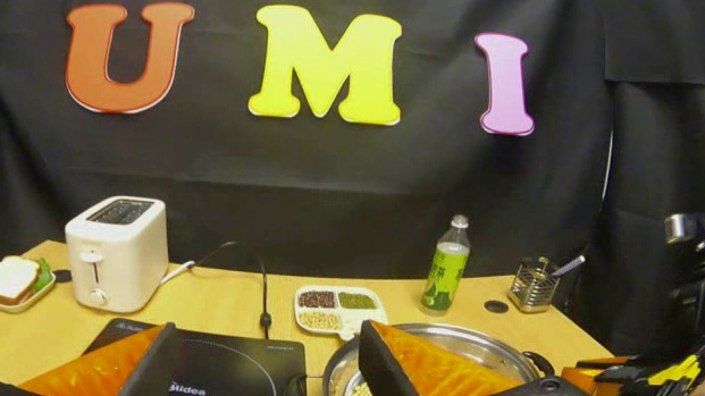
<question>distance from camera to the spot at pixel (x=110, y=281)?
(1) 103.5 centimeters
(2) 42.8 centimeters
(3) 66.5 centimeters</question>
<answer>2</answer>
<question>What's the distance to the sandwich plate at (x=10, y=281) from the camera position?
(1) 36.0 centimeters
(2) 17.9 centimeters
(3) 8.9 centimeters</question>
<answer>1</answer>
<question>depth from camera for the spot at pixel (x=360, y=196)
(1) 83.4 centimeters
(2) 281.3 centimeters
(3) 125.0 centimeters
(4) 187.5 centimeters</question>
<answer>1</answer>
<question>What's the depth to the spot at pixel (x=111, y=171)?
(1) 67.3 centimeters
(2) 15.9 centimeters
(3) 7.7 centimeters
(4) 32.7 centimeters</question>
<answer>1</answer>
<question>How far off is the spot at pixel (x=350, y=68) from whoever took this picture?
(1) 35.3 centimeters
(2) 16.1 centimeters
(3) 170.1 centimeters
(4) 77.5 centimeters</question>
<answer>4</answer>
